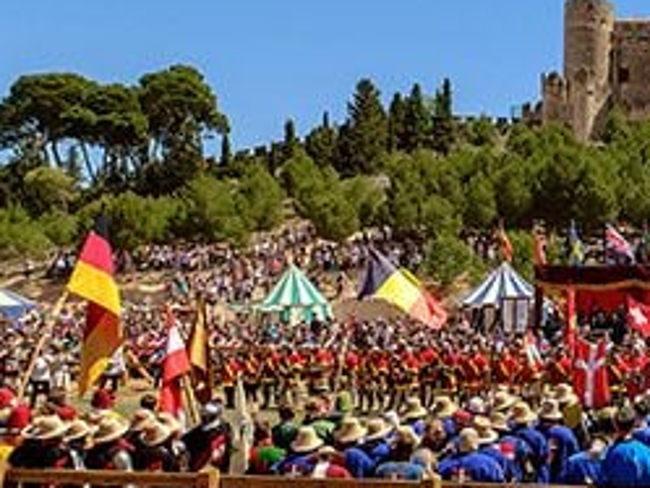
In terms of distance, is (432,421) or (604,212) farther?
(604,212)

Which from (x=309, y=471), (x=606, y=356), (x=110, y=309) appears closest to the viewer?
(x=309, y=471)

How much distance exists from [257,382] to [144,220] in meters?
48.2

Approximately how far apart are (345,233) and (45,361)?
4558 centimetres

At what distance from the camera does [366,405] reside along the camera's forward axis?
31427mm

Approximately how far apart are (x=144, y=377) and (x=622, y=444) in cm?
2666

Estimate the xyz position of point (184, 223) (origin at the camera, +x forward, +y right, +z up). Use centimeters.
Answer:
(8045, -739, 111)

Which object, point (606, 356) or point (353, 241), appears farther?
point (353, 241)

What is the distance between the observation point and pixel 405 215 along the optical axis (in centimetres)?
7660

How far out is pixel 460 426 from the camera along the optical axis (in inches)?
543

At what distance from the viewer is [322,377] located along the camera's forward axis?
31.8 meters

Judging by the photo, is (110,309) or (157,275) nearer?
(110,309)

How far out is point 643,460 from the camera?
1123 centimetres

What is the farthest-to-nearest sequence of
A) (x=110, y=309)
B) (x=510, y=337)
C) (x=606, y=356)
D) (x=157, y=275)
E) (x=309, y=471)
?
(x=157, y=275) > (x=510, y=337) > (x=606, y=356) > (x=110, y=309) > (x=309, y=471)

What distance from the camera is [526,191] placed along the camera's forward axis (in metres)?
77.2

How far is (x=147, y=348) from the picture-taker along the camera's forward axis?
37387 mm

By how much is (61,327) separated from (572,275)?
14866 mm

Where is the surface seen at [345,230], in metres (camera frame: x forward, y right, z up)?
(76.67, 1.11, 0.67)

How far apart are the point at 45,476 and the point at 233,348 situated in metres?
22.5

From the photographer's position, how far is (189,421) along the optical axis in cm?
1820

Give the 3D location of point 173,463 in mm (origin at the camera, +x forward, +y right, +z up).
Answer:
(13267, -1307, -1915)

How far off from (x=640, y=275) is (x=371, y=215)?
37.9 m

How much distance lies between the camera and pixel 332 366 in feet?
103
